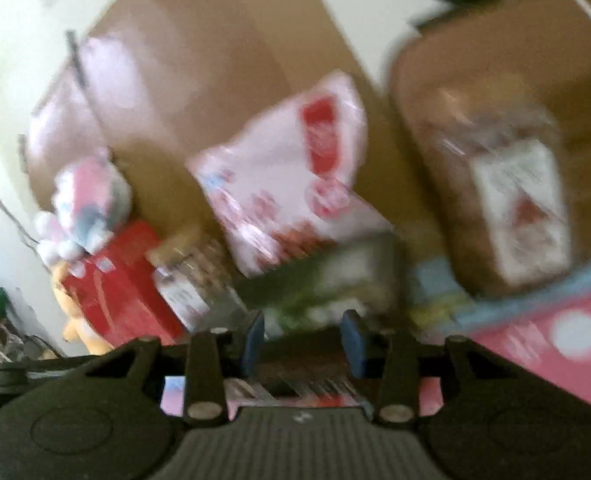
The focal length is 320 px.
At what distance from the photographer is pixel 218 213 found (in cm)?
40.9

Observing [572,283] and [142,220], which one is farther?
[142,220]

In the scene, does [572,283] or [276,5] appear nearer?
[572,283]

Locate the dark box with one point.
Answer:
[353, 266]

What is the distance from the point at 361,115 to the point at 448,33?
0.464 ft

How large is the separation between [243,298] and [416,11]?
1.174ft

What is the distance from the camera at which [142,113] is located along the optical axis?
1.420 ft

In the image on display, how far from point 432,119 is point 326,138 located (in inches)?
5.78

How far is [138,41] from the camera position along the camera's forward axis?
37.3 centimetres

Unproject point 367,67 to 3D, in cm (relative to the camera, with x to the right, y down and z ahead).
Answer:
(8.2, -19.9, 33.1)

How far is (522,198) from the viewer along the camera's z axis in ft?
0.625

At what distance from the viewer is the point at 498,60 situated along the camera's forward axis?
26.0 cm

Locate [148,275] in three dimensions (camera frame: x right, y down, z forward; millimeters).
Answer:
(-217, 52, 443)

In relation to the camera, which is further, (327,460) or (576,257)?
(576,257)

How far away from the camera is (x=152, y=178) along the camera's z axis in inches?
19.03

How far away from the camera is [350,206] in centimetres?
33.4

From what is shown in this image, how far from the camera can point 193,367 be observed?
0.238 feet

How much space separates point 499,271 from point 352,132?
211 mm
